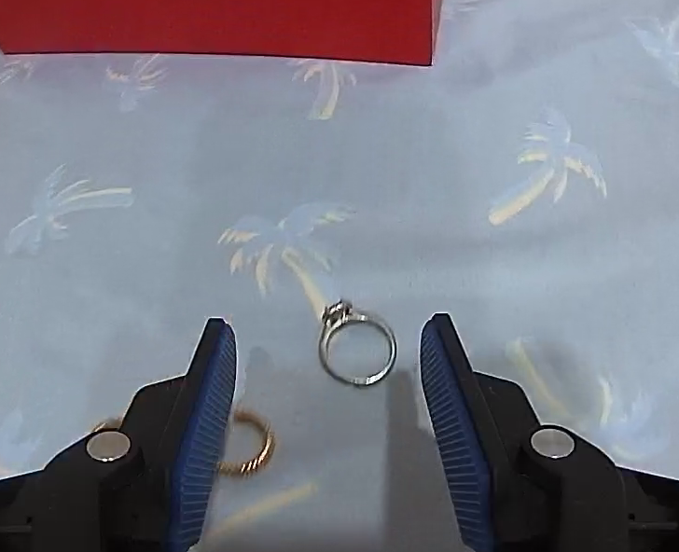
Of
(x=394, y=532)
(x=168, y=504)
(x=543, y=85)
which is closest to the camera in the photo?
(x=168, y=504)

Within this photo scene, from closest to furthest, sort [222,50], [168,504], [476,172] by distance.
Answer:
[168,504] → [476,172] → [222,50]

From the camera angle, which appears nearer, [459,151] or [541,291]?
[541,291]

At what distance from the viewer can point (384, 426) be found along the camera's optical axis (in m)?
0.143

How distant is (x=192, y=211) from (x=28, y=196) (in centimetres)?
7.3

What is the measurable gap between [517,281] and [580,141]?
68 mm

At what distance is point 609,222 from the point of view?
0.171 meters

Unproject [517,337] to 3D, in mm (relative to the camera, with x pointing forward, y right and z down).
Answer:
(153, 48, 18)

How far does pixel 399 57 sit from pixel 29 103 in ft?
0.570

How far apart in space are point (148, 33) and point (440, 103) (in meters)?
0.137

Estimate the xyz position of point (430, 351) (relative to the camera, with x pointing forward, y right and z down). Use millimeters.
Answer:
(117, 18, 16)

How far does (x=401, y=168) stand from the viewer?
193 mm

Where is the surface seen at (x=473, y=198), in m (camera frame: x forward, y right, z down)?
(0.183, 0.044, -0.025)

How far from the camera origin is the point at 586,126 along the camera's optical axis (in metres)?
0.197

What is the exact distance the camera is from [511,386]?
9.7cm

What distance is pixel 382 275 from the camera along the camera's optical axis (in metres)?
0.169

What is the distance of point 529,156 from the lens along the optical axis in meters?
0.191

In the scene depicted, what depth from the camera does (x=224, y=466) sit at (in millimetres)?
139

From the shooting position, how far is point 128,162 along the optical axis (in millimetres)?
206

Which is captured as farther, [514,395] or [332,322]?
[332,322]

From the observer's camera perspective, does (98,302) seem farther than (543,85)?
No

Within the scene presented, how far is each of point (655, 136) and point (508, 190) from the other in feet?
0.227

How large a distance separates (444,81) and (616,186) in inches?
3.18
